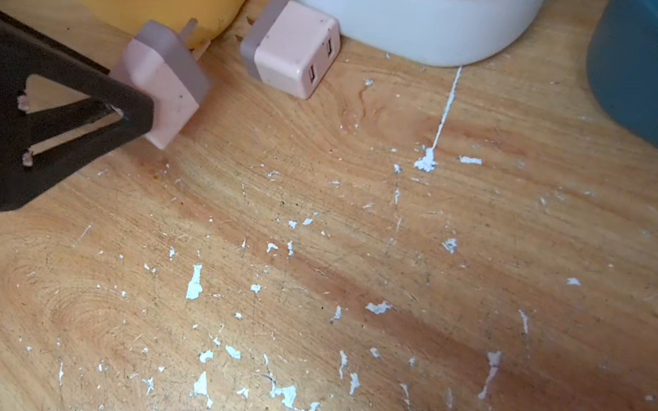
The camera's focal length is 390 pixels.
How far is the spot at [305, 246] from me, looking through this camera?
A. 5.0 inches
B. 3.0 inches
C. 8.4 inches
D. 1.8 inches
C. 8.4 inches
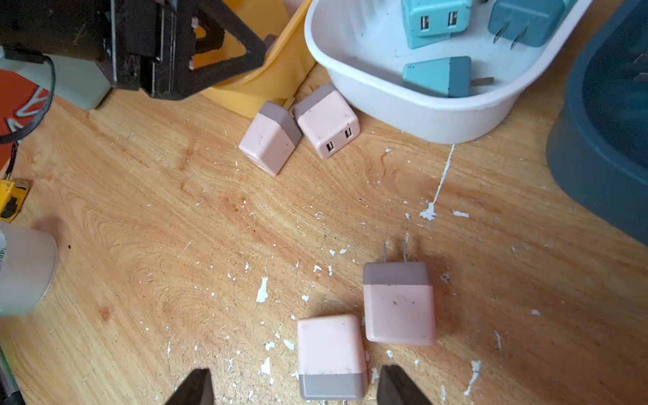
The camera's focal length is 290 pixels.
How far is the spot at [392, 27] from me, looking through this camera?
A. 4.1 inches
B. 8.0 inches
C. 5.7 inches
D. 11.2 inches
D. 11.2 inches
